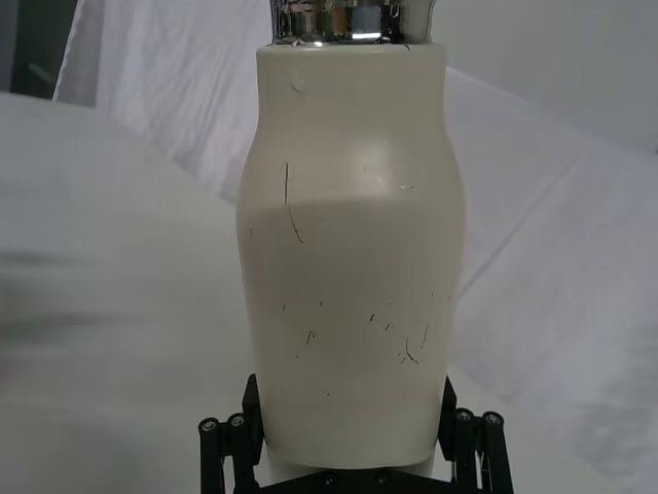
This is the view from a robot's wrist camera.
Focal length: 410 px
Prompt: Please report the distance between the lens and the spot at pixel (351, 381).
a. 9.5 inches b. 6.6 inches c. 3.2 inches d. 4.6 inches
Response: d

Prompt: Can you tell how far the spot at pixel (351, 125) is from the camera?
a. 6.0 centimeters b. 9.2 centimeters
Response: b

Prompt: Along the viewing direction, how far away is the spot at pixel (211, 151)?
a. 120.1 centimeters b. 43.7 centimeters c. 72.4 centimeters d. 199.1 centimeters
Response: c

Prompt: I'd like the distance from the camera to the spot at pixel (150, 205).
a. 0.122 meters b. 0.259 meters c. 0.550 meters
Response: c

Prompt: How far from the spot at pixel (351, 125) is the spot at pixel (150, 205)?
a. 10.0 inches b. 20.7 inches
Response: b

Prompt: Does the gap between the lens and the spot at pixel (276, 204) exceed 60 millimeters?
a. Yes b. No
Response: a

